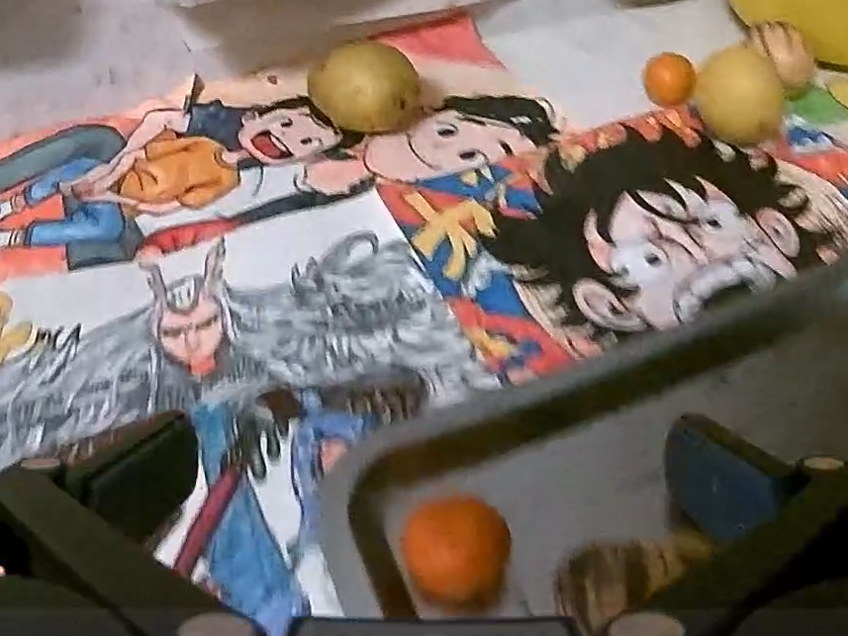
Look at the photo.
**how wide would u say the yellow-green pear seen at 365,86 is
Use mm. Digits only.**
66

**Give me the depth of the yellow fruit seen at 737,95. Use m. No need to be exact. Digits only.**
0.39

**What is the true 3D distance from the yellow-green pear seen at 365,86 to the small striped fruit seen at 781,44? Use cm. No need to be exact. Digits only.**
27

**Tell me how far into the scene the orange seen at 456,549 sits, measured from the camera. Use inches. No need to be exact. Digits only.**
8

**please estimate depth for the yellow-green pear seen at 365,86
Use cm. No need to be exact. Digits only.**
41

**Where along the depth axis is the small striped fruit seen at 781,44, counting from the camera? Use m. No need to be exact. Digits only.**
0.43

